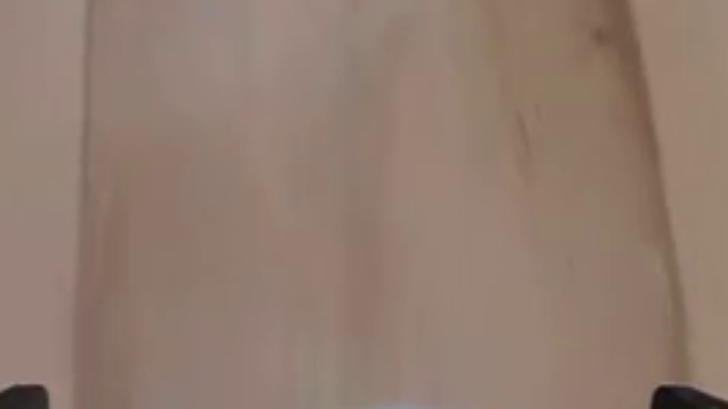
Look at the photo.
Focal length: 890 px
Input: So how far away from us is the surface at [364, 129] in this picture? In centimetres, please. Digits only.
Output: 21.7
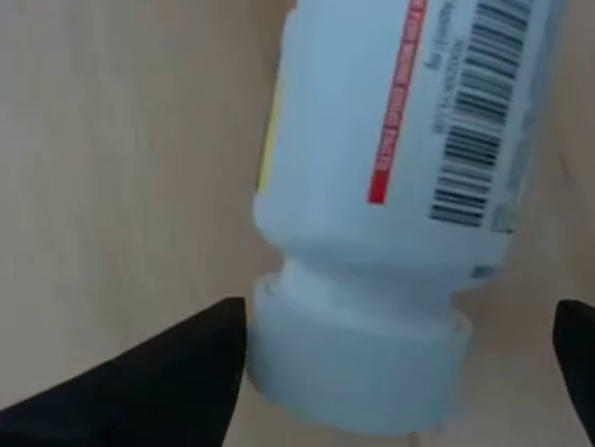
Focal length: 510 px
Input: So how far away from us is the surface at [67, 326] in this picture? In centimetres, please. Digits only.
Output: 14.3
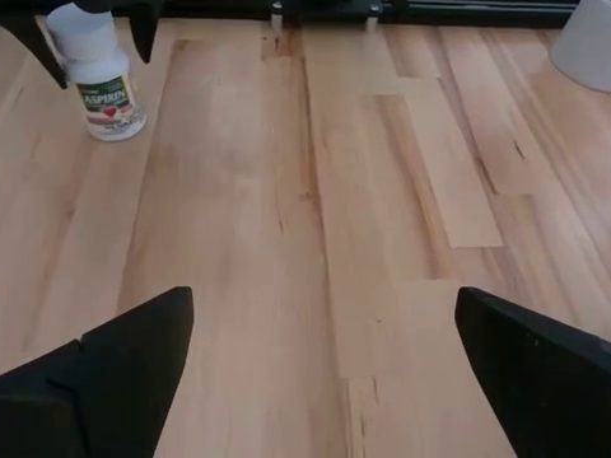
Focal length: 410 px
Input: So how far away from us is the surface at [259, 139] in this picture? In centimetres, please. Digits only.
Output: 35.6
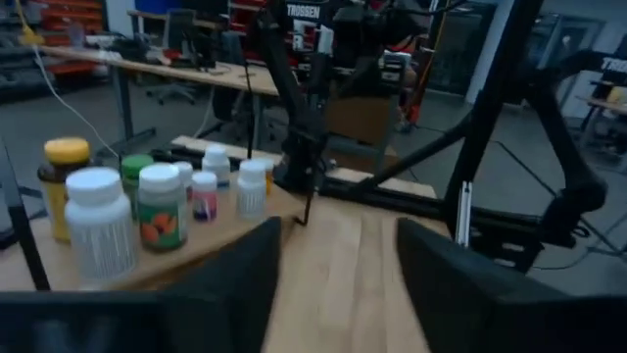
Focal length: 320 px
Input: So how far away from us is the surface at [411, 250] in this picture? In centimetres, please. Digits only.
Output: 9.5
